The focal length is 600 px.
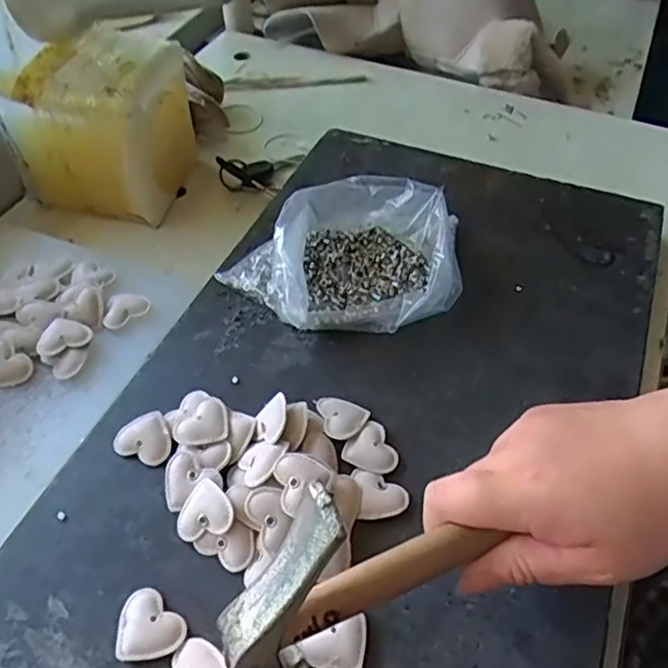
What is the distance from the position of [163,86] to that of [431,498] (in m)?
0.378

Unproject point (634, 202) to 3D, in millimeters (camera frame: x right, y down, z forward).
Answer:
(232, -102, 465)

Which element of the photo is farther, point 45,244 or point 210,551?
point 45,244

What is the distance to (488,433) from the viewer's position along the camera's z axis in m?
0.355

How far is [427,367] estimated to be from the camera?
0.386m

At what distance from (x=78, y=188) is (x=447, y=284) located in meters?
0.311

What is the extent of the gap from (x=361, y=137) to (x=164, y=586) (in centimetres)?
40.0

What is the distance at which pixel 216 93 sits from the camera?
604 millimetres

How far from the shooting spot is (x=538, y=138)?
0.587m

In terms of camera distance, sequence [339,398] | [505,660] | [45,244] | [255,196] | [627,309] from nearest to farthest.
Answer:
1. [505,660]
2. [339,398]
3. [627,309]
4. [45,244]
5. [255,196]

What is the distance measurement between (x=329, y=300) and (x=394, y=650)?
21.8 cm

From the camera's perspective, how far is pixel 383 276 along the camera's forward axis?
0.421 meters

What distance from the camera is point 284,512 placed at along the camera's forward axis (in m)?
0.307

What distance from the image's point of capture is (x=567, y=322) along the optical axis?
0.410 meters

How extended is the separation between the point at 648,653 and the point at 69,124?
19.90 inches

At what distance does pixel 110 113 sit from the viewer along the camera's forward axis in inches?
16.96

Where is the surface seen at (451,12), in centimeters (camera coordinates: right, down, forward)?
(14.5, -39.6, 73.9)

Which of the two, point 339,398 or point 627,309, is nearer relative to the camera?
point 339,398

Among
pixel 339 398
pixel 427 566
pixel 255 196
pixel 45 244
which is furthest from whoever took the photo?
pixel 255 196

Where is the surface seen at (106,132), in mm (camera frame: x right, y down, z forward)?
(-168, -149, 442)

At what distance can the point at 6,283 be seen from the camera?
0.430 m

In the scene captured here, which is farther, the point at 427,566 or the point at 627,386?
the point at 627,386

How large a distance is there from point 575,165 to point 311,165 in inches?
10.60
